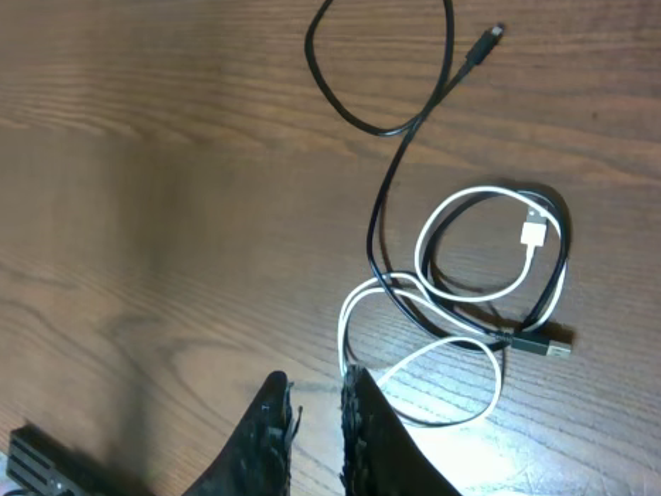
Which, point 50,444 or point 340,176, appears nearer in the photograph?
point 340,176

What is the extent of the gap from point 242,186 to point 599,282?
0.285 meters

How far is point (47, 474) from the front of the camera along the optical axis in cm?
51.4

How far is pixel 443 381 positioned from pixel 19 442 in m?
0.544

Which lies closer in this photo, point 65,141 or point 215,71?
point 215,71

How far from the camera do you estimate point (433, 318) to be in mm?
333

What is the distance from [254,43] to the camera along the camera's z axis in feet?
1.333

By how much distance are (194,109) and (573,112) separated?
324 mm

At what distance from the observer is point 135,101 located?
47.9 cm

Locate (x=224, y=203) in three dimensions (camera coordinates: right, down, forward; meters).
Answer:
(-0.099, -0.041, 0.422)

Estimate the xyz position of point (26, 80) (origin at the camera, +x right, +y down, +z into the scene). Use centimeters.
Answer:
(-40.0, -22.1, 57.7)

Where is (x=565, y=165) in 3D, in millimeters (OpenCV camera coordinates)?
(147, -52, 294)

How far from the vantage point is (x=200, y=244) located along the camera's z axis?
0.436 metres

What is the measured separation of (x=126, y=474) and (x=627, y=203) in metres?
0.527

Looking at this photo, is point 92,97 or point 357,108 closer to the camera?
point 357,108

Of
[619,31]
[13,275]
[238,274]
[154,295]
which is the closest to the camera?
[619,31]

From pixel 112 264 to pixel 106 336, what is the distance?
3.24 inches

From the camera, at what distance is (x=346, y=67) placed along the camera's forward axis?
0.365 metres

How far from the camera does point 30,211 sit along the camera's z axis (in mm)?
573

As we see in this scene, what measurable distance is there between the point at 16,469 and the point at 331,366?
1.551 ft

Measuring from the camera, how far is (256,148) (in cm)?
40.5

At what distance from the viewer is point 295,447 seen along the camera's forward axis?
389mm

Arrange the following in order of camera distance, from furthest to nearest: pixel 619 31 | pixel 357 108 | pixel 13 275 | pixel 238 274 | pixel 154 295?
pixel 13 275 > pixel 154 295 > pixel 238 274 > pixel 357 108 > pixel 619 31
